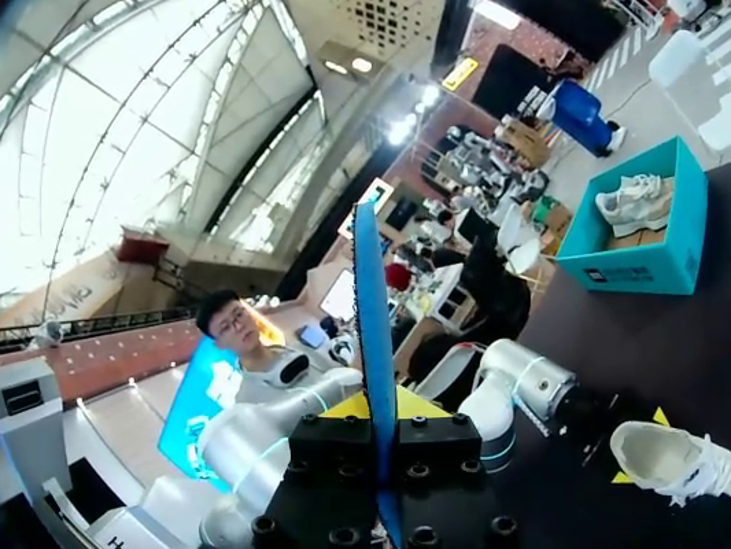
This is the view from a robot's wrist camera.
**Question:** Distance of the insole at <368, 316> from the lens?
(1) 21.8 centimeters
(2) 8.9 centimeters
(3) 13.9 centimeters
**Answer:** 2

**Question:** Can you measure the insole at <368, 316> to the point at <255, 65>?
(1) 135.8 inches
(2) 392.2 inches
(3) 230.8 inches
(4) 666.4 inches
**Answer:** 3

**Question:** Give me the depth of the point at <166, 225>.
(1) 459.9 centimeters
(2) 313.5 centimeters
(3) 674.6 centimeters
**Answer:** 1

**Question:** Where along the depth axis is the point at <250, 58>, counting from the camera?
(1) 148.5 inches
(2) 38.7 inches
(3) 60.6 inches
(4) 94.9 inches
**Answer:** 1

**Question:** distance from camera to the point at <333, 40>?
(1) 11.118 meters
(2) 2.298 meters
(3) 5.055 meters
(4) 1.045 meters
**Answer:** 3

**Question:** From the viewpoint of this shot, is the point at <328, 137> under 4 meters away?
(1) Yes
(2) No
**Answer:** 2

